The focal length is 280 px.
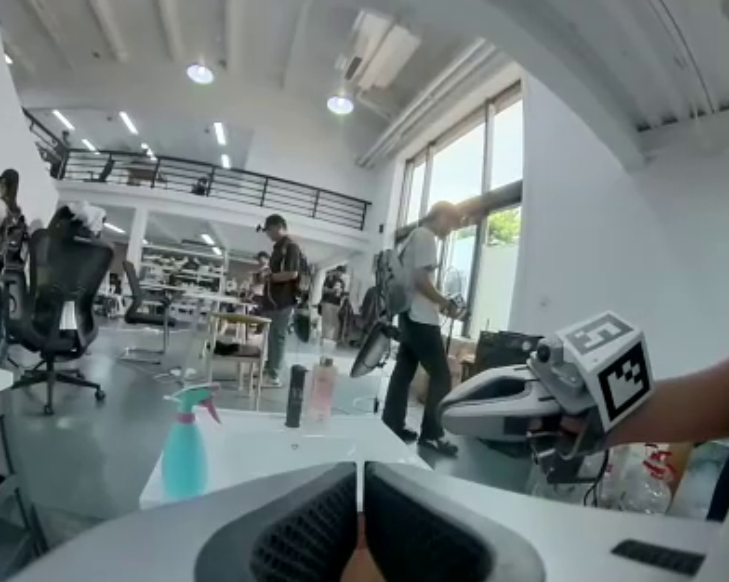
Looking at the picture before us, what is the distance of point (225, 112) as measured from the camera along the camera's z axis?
230.73 inches

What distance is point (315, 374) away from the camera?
0.777 metres

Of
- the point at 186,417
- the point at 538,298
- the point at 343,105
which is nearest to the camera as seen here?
the point at 186,417

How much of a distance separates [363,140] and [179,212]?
4.807 metres

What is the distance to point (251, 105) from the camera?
19.668ft

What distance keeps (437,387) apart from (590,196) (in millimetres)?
2304

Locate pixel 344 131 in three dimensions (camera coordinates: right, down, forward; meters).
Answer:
(-0.485, -4.131, 6.859)

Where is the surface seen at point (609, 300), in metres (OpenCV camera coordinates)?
(2.040, 0.021, 1.933)

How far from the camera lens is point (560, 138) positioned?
2.571 meters

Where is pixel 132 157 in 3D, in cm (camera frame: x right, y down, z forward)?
(-577.7, -357.3, 568.9)

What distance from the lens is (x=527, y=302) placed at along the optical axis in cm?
274.1

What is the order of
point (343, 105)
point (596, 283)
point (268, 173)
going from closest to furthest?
point (596, 283)
point (343, 105)
point (268, 173)

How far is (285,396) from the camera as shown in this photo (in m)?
2.296

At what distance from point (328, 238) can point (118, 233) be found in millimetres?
5474

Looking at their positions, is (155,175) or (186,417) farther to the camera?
(155,175)

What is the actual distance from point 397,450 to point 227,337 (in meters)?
1.622

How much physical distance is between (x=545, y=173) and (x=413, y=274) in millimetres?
2181

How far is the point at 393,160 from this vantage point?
6.516 meters

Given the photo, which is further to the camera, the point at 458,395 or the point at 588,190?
the point at 588,190

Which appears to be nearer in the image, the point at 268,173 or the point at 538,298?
the point at 538,298

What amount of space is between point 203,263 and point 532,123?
685.7 cm

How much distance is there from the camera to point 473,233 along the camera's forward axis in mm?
4225

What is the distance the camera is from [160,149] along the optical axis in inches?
232.78
